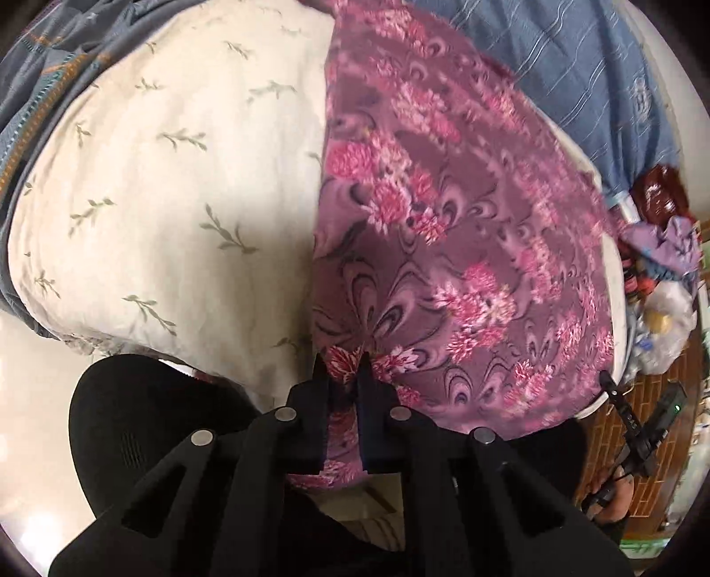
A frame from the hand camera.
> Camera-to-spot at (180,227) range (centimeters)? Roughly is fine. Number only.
8
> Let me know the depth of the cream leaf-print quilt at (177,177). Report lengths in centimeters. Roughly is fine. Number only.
8
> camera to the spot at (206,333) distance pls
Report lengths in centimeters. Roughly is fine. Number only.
9
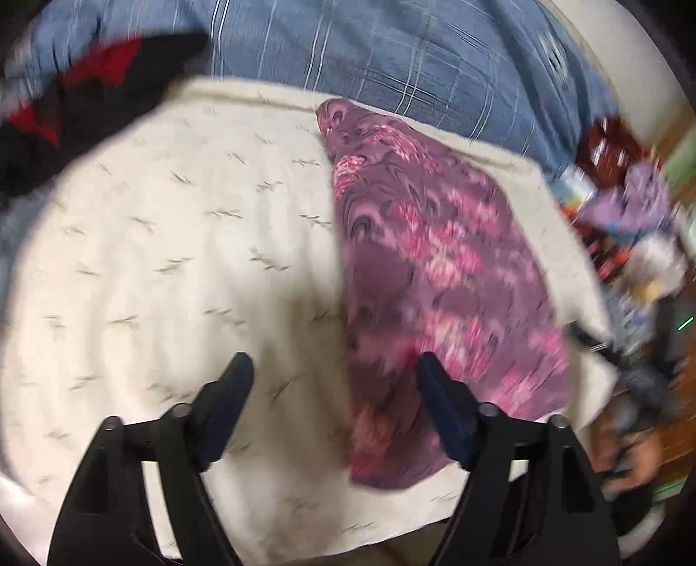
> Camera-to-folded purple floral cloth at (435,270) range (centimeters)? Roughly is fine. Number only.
16
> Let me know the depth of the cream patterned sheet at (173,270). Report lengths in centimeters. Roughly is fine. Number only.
14
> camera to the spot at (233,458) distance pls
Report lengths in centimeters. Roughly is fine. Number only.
12
